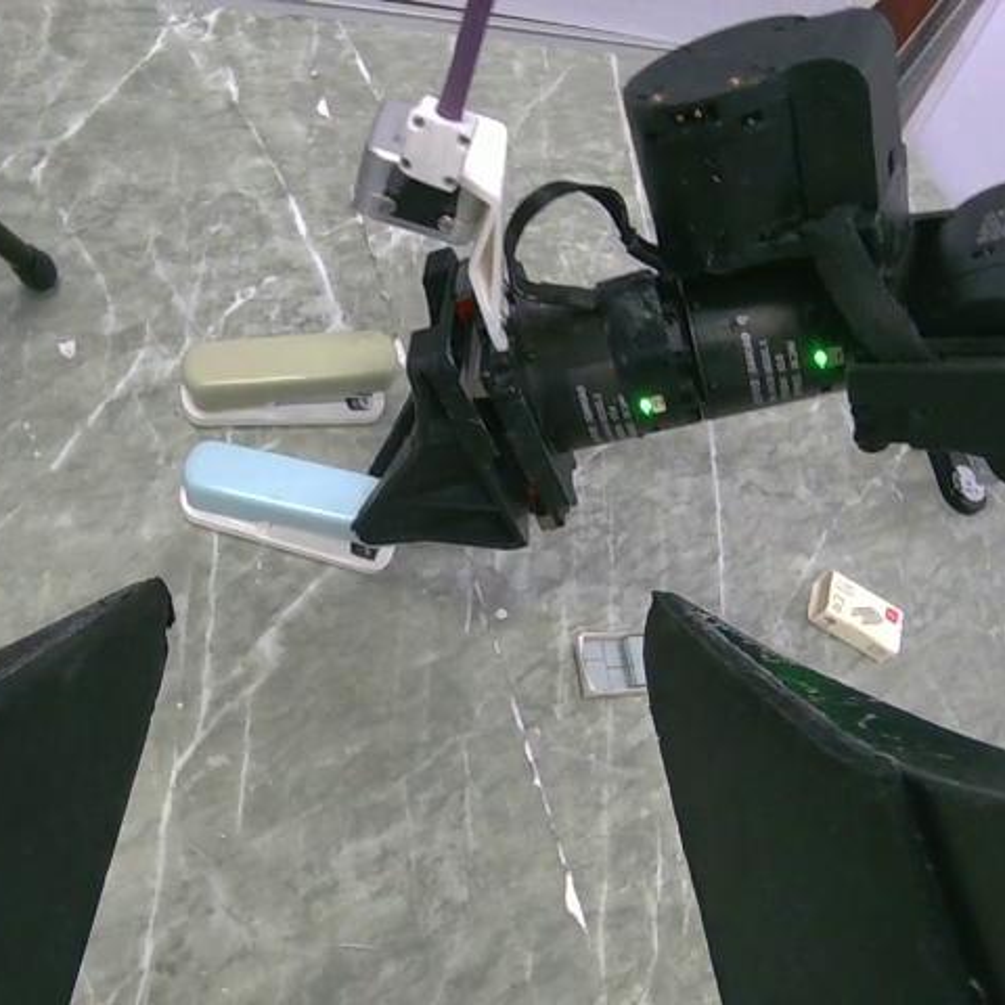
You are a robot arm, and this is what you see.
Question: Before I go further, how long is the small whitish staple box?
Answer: approx. 58mm

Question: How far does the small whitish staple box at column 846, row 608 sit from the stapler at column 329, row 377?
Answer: approx. 332mm

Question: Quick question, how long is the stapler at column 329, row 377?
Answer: approx. 102mm

